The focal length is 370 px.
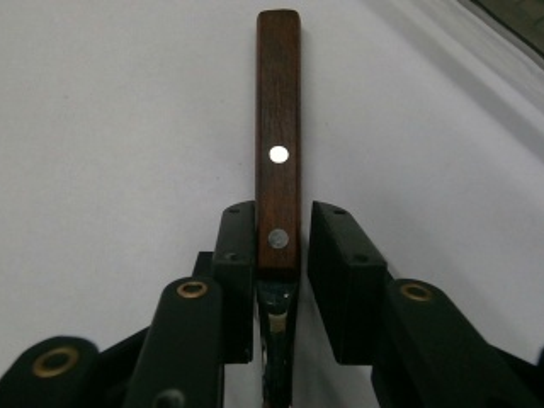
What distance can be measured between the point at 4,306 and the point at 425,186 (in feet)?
0.442

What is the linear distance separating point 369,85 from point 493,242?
6.6 cm

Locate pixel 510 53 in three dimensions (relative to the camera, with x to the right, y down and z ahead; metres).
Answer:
(0.088, -0.056, 0.143)

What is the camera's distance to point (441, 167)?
4.93 inches

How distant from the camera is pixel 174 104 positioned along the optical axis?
0.130 meters

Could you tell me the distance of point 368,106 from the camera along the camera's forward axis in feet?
0.436

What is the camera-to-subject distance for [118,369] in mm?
59

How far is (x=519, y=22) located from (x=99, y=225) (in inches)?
6.38

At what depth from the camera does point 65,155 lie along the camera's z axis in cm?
12.2

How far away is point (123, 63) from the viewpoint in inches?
5.35

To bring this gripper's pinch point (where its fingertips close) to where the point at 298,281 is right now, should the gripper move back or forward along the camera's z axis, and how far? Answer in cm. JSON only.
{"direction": "back", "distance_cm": 2.2}

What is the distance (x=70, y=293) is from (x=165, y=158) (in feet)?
0.168

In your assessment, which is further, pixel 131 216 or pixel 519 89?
pixel 519 89

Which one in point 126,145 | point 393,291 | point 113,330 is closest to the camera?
point 393,291

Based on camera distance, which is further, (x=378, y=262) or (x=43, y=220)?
(x=43, y=220)

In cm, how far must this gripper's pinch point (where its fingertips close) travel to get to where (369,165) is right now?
3.9

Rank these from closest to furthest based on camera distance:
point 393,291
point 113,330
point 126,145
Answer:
point 393,291 → point 113,330 → point 126,145

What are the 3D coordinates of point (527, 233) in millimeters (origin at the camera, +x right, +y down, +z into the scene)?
(78, 9, 118)

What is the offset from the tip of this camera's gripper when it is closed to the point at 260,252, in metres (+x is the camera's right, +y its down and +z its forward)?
(-0.004, 0.005, -0.022)

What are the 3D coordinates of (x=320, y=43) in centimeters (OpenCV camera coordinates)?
(1.8, -6.1, 14.2)

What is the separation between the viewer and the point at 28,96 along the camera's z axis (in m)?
0.130

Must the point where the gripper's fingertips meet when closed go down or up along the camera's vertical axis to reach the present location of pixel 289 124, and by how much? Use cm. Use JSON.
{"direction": "up", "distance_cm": 2.8}

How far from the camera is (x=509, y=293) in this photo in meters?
0.111

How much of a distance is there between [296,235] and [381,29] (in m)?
0.099

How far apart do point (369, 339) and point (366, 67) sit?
0.336 feet

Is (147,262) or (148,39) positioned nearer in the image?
(147,262)

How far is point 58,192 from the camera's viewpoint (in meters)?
0.117
